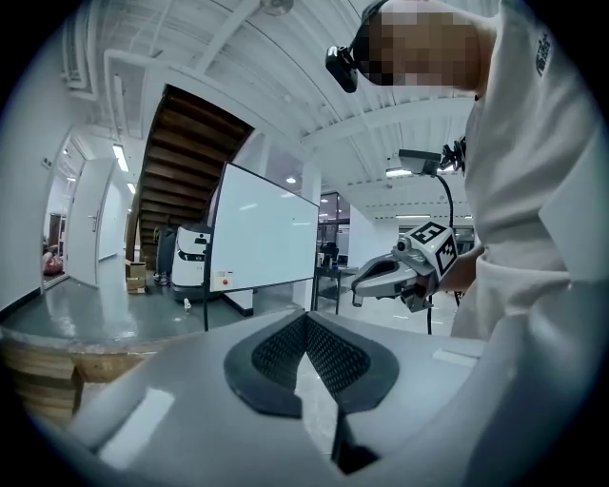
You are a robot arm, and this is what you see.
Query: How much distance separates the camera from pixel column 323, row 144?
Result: about 1.77 m
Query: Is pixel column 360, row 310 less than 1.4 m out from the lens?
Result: no
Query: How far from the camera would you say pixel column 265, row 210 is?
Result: about 1.13 m
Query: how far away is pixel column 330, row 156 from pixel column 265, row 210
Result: about 1.89 m
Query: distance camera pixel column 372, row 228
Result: about 4.55 m
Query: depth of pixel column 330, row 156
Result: about 2.31 m
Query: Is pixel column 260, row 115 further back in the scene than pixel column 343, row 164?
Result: no
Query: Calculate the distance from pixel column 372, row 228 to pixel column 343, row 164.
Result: about 2.80 m
